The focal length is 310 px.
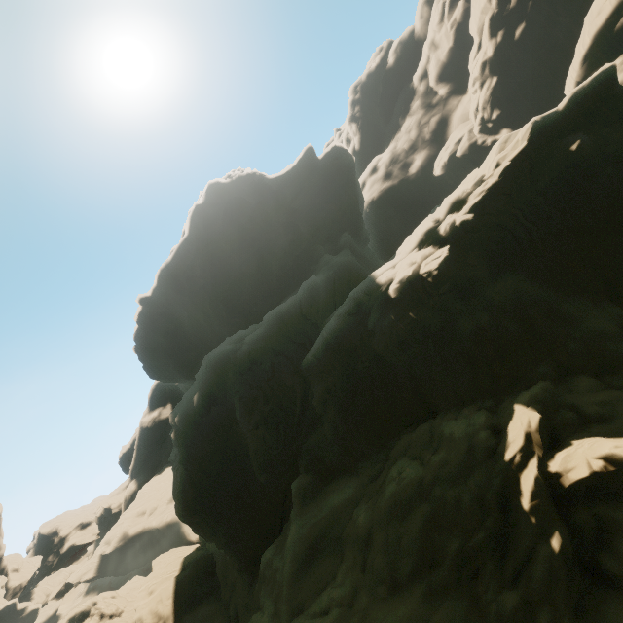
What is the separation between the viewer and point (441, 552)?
13461 millimetres

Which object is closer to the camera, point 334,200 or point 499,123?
point 334,200

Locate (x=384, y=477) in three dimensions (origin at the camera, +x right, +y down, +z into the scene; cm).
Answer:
(445, 1004, 1884)

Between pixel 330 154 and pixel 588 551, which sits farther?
pixel 330 154

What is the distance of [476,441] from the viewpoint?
14688mm

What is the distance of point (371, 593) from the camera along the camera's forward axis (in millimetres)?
14633

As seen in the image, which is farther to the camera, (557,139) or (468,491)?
(557,139)

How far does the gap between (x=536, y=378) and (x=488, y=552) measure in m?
8.29

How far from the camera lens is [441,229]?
20984 millimetres

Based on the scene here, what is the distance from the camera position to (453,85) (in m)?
69.2

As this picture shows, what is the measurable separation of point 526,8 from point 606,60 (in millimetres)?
20945

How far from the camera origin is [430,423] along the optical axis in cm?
1886

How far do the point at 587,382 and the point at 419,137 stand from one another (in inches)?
3154

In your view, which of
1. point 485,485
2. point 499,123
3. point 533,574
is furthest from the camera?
point 499,123

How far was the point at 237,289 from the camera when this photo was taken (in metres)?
42.0

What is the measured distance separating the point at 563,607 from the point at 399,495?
706 cm

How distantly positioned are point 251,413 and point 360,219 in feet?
122

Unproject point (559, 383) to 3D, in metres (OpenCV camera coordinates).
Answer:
(12.04, 3.48, 15.14)

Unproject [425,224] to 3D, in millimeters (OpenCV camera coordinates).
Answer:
(8199, -6245, 22328)

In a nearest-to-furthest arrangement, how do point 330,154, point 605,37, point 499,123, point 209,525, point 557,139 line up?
point 557,139
point 209,525
point 605,37
point 330,154
point 499,123

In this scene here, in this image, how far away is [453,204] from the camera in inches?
856

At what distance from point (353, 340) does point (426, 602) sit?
47.3 feet

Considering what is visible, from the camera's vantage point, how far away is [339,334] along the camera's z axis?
916 inches
